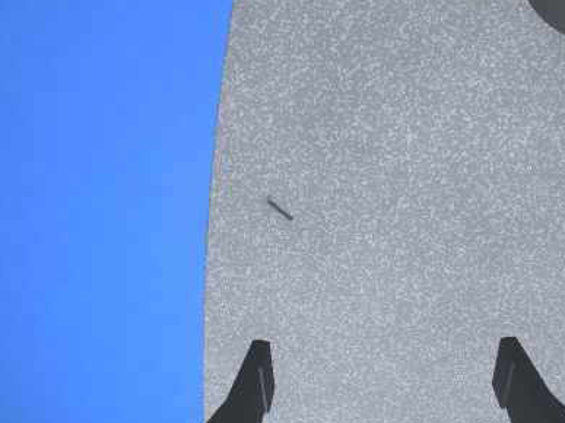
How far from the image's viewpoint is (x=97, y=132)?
1.19 m

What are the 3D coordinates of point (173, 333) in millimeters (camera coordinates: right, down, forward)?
(-348, 375, 1375)

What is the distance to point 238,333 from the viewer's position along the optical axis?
29.0cm

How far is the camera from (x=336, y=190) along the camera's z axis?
0.24 meters

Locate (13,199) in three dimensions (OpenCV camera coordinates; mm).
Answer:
(-881, -43, 1327)

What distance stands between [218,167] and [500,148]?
15.3cm

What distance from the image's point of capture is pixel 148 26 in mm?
1061

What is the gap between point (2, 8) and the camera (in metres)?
1.11

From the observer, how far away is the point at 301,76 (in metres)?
0.23

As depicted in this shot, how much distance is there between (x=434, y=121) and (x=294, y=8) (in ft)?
0.30

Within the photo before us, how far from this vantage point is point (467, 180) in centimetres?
22.8

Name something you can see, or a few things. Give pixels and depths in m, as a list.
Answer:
- bolt (276, 207): 0.249 m

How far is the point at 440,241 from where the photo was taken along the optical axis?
24.3 centimetres
